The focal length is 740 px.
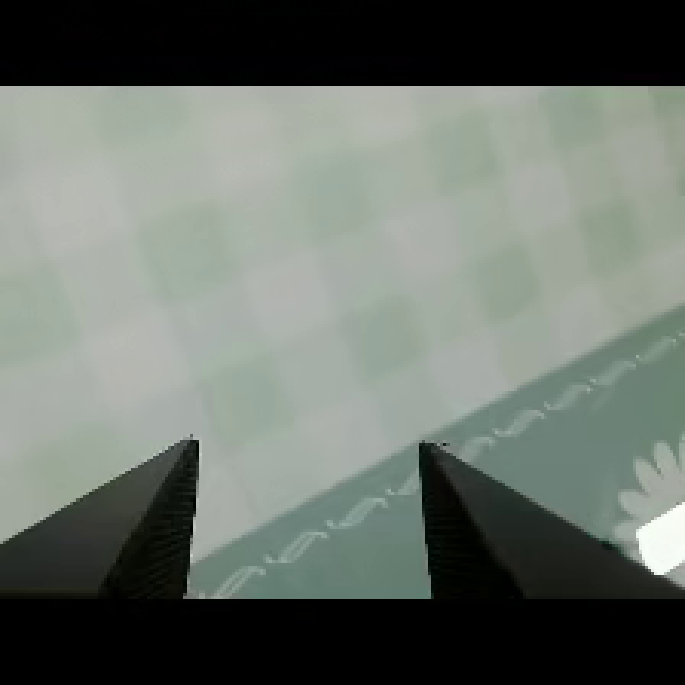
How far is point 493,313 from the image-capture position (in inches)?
15.48

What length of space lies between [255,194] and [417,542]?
0.628 feet

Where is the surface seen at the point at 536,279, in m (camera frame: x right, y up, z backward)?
(0.119, 0.041, -0.403)

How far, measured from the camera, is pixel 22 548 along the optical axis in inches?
3.03

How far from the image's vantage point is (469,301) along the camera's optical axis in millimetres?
388

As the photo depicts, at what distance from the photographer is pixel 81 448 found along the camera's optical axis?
1.048 feet

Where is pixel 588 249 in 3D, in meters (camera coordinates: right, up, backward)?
(0.152, 0.060, -0.416)

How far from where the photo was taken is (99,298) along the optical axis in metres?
0.324

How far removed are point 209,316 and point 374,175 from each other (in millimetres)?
112

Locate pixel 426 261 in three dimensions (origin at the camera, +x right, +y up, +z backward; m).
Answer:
(0.055, 0.048, -0.380)

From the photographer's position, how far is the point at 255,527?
0.345 meters

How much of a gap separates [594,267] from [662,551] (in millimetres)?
170

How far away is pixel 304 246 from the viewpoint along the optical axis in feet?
1.173

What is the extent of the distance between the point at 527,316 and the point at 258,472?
6.69 inches

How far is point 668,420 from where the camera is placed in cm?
43.2

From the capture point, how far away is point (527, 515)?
8.7cm

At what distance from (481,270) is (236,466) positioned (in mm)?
165

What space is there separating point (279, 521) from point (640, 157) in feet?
0.972
